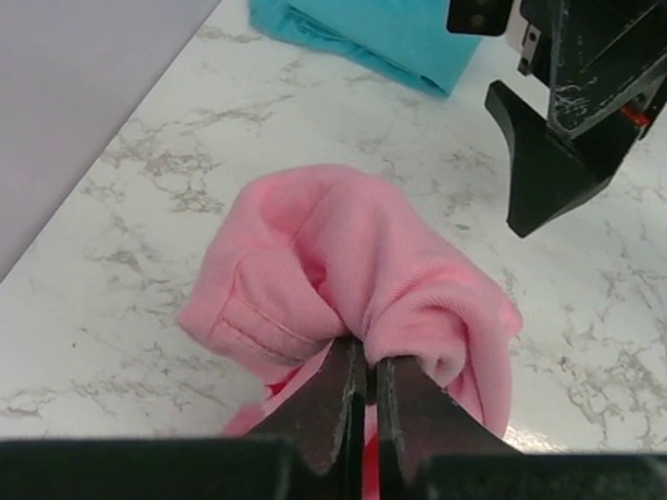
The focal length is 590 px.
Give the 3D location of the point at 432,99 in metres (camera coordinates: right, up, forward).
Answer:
(0.101, 0.152, 0.592)

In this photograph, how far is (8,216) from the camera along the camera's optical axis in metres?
0.520

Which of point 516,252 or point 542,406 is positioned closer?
point 542,406

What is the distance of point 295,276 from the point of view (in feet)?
0.460

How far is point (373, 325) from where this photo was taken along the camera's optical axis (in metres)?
0.123

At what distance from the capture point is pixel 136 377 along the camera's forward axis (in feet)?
1.650

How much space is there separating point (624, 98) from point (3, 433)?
0.512 meters

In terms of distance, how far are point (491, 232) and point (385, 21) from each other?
0.243 meters

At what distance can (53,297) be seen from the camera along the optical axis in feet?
1.750

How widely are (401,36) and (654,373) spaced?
39.6 cm

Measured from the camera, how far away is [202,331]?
14.5 cm

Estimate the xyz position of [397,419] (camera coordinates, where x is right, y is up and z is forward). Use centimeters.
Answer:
(0.9, -2.5, 8.5)

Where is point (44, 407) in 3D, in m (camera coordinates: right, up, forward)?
(-0.238, -0.130, 0.497)

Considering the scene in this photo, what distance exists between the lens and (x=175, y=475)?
1.32 inches

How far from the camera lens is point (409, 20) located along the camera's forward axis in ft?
1.957

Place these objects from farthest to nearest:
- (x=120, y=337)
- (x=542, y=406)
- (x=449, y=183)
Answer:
(x=449, y=183) > (x=120, y=337) > (x=542, y=406)

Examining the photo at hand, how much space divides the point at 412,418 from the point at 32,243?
0.554 meters

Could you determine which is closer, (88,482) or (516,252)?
(88,482)

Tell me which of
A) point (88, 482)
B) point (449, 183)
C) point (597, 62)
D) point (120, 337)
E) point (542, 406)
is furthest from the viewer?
point (449, 183)

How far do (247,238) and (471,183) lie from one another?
44.0cm

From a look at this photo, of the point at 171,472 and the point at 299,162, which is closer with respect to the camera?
the point at 171,472

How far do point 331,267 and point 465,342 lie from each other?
0.116 ft

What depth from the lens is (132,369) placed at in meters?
0.506
